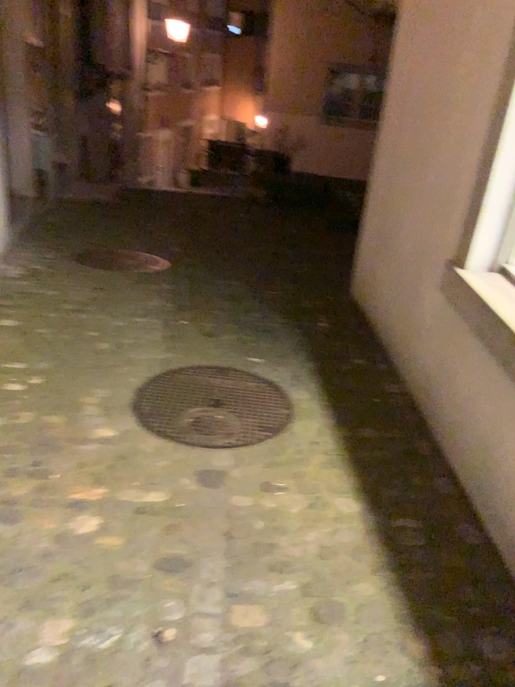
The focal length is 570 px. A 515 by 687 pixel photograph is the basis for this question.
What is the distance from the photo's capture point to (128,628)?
1.42m

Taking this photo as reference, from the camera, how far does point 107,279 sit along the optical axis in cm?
394

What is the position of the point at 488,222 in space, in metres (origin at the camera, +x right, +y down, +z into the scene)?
(0.77, -0.38, 1.89)

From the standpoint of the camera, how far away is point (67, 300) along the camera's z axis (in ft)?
11.3

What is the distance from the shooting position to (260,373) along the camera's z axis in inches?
112

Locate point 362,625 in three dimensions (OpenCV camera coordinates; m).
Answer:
(0.28, 0.76, 1.49)

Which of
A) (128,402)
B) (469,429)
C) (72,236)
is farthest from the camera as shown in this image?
(72,236)

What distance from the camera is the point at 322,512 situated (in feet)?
6.23

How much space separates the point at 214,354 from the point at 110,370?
1.85ft

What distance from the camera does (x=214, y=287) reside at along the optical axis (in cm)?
407

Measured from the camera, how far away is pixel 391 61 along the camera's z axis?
3172mm

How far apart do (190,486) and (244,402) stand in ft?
2.11

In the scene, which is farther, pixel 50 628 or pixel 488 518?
pixel 488 518

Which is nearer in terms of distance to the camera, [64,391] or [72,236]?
[64,391]

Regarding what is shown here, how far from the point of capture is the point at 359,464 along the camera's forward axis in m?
2.18

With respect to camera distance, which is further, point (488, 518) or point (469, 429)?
point (469, 429)

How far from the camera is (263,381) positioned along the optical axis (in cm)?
277

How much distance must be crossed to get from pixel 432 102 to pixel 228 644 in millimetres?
2245

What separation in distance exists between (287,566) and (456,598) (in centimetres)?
48

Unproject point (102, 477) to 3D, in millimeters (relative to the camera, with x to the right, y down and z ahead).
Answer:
(-533, 488, 1960)

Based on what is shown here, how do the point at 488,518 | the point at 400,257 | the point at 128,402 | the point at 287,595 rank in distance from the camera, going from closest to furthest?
1. the point at 287,595
2. the point at 488,518
3. the point at 128,402
4. the point at 400,257

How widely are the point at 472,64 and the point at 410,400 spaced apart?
137 centimetres

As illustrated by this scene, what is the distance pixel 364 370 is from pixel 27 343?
67.9 inches
